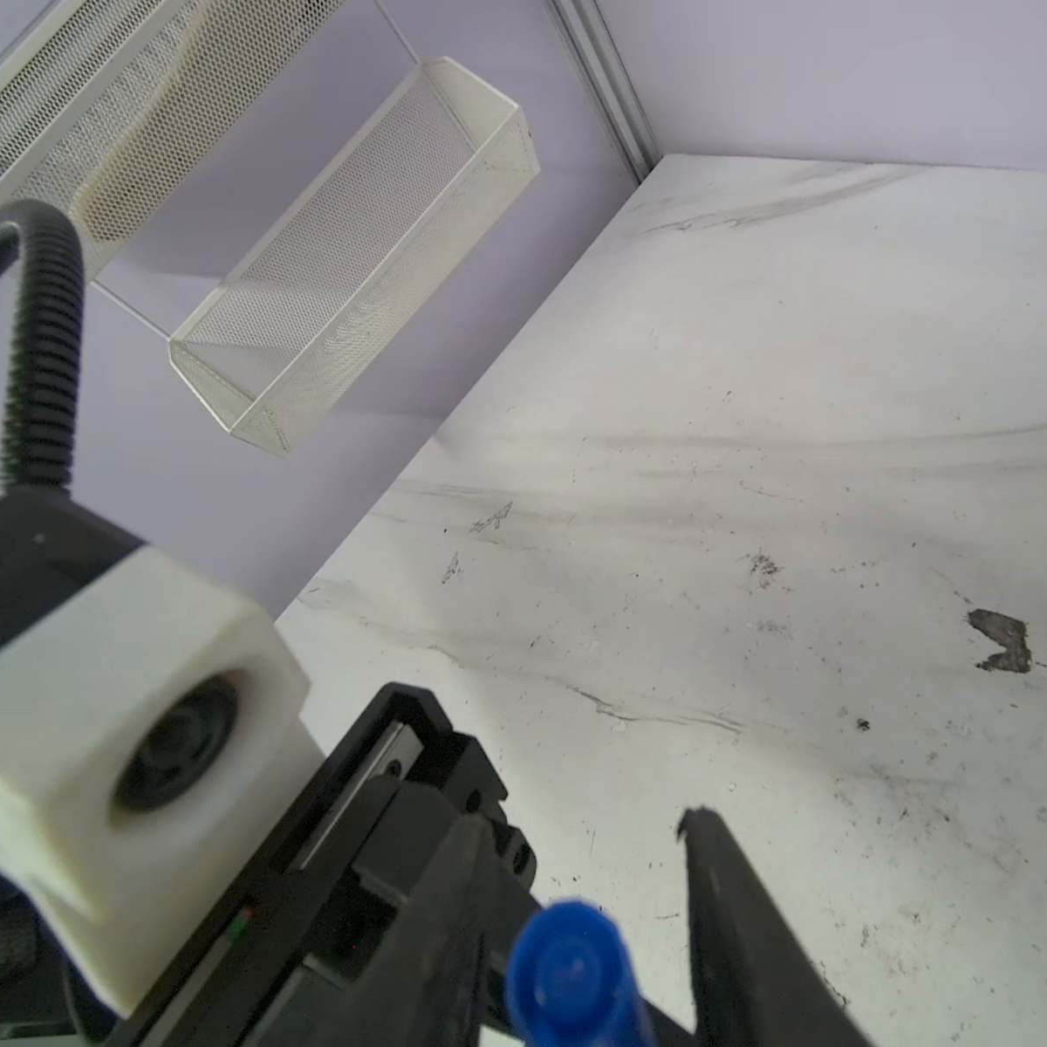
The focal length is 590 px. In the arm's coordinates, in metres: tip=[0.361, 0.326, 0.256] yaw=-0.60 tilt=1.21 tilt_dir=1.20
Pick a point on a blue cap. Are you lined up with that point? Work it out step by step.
Blue cap: at (575, 1001)
Going straight down, the gripper lands at: (851, 948)
Gap right in the picture ≈ 0.004 m
Gap up in the picture ≈ -0.019 m
Picture right, in the arm's axes = (cos(yaw), sin(yaw)) = (cos(-0.60), sin(-0.60)) = (0.825, -0.565)
Picture up, in the arm's axes = (-sin(yaw), cos(yaw)) = (0.565, 0.825)
Move = gap right * picture right + gap up * picture up = 0.004 * (0.825, -0.565) + (-0.019) * (0.565, 0.825) = (-0.007, -0.018) m
New position = tip + move = (0.361, 0.326) + (-0.007, -0.018) = (0.354, 0.308) m
Distance to move = sqrt((-0.007)^2 + (-0.018)^2) = 0.019 m
Lined up (within 0.02 m)? 0.019 < 0.02, so yes
